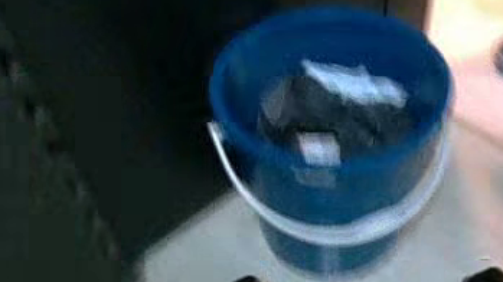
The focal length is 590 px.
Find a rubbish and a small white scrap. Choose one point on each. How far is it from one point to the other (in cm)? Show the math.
Rubbish: at (332, 114), depth ≈ 75.0 cm
Small white scrap: at (355, 85), depth ≈ 74.5 cm
Gap across the image ≈ 4.6 cm
Depth gap = 75.0 − 74.5 = 0.5 cm
Distance = √(gap across the image² + depth gap²) = √(4.6² + 0.5²) = 4.6 cm
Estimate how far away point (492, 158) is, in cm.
97.0
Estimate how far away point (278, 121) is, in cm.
75.1
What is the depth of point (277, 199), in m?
0.671
